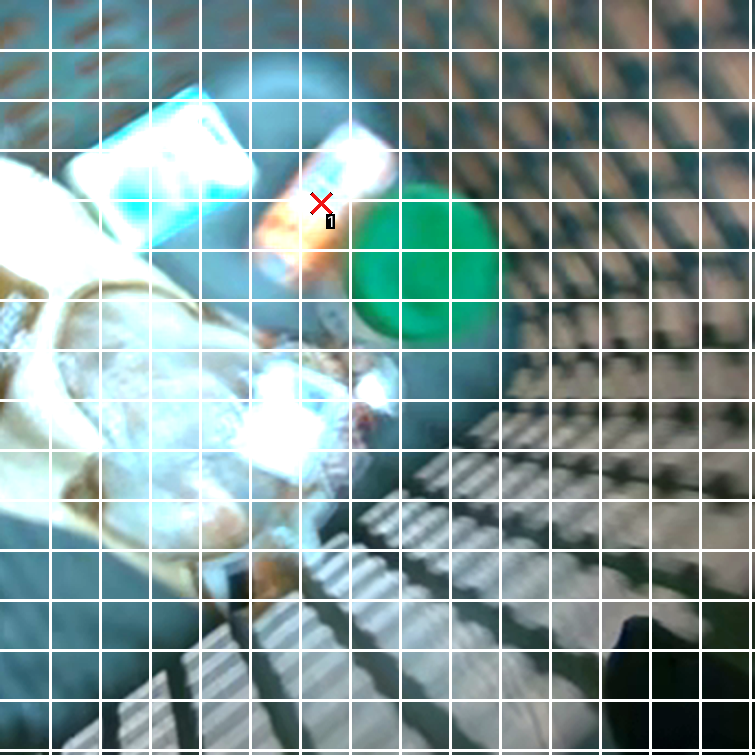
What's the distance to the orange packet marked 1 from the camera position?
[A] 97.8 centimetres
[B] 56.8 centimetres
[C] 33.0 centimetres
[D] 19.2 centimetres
[C] 33.0 centimetres

